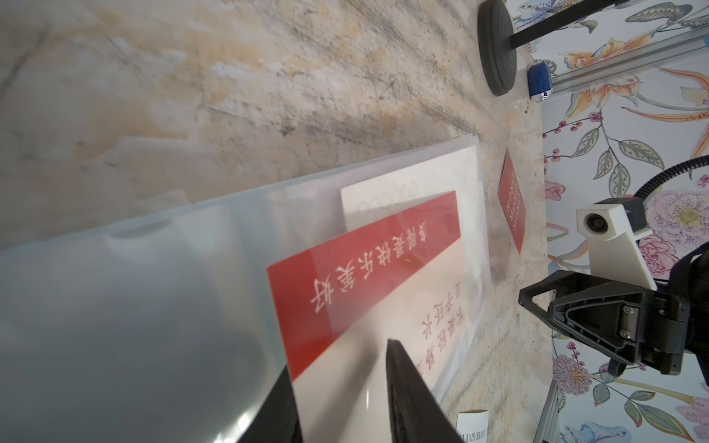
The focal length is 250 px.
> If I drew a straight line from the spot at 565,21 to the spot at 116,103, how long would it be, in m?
Best guess: 0.421 m.
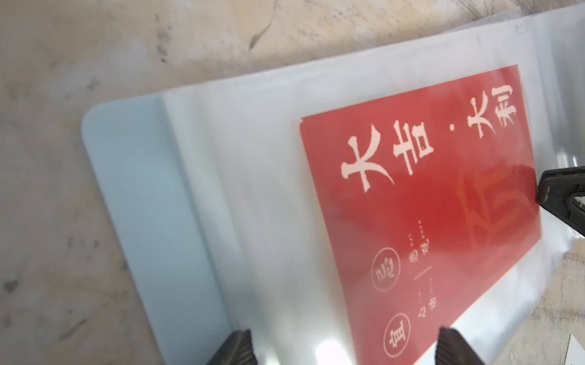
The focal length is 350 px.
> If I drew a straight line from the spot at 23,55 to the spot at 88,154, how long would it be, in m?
Best guess: 0.023 m.
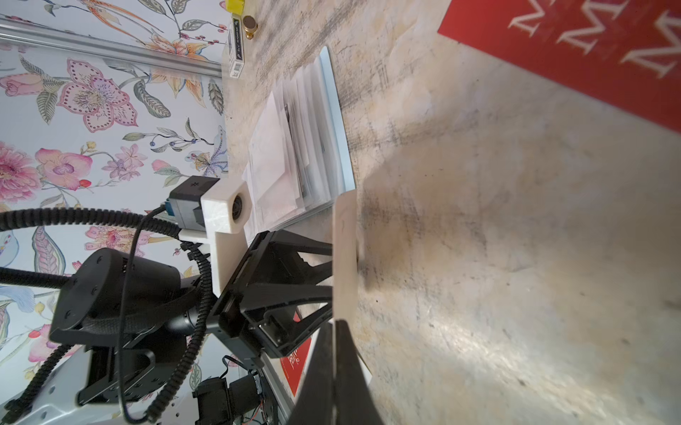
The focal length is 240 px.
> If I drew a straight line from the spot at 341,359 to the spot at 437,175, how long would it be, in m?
Best guess: 0.114 m.
